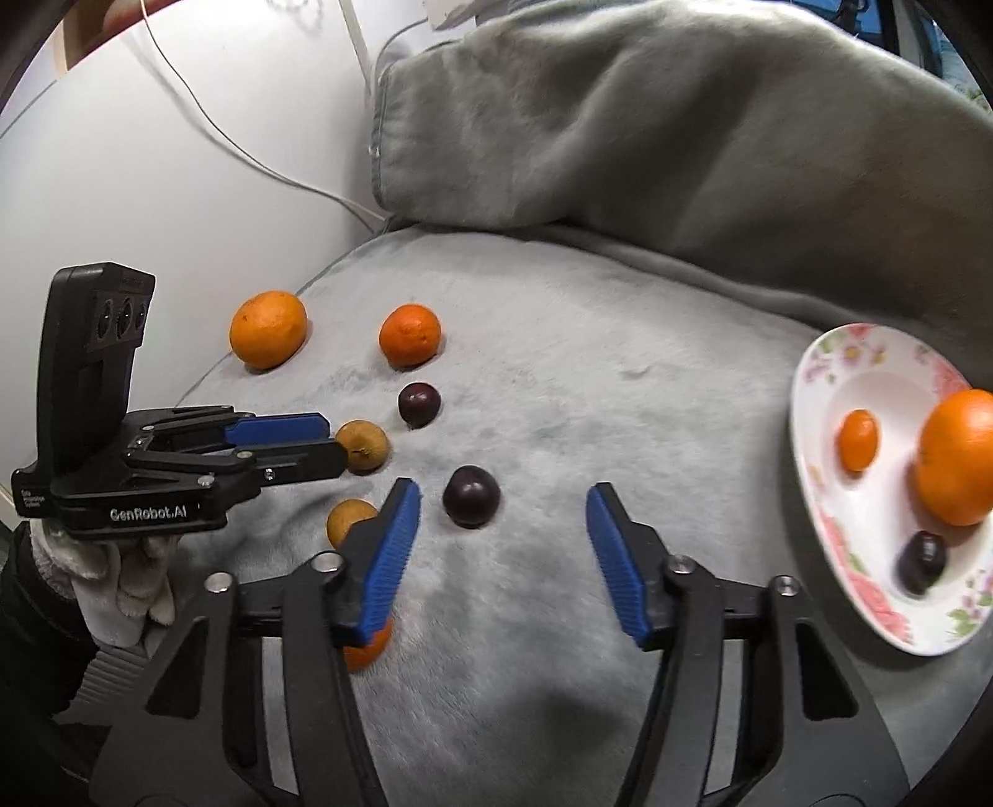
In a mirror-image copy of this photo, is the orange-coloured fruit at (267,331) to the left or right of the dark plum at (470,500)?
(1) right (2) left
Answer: (1)
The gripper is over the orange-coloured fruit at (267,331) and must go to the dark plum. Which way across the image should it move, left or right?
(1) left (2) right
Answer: (2)
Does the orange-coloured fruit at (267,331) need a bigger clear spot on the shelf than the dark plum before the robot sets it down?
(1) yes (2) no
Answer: (1)
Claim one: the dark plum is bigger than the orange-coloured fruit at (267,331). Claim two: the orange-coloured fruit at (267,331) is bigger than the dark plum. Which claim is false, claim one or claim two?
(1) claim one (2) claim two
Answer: (1)
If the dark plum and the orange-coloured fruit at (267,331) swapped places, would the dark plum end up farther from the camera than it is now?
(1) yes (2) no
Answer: (1)
